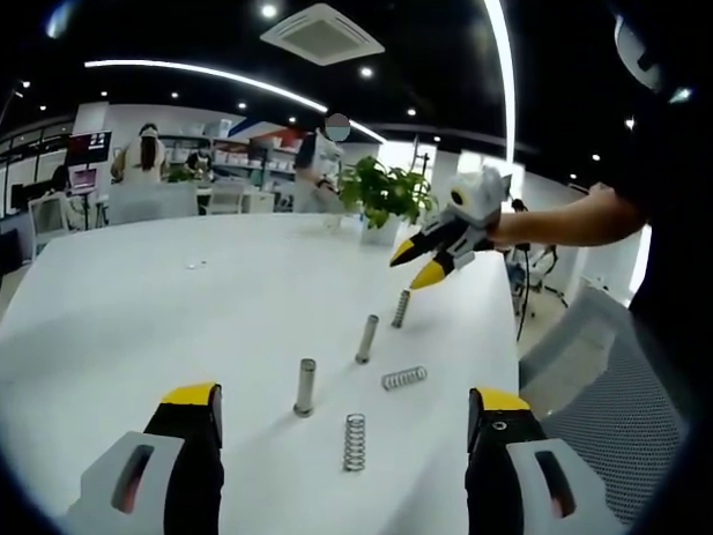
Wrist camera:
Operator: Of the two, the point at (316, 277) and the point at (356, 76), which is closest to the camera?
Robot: It's the point at (316, 277).
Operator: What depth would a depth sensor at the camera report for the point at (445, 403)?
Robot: Maybe 21.1 cm.
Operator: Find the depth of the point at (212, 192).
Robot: It's roughly 242.9 cm from the lens.
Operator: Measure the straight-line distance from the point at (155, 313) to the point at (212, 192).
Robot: They're about 277.7 cm apart.
